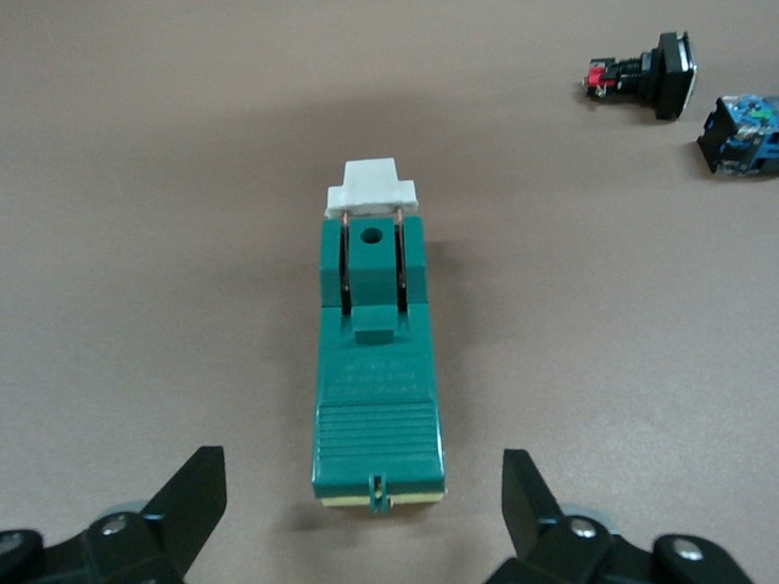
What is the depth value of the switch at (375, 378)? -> 16.7 cm
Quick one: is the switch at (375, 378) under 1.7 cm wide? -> no
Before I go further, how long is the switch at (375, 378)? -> 14.0 cm
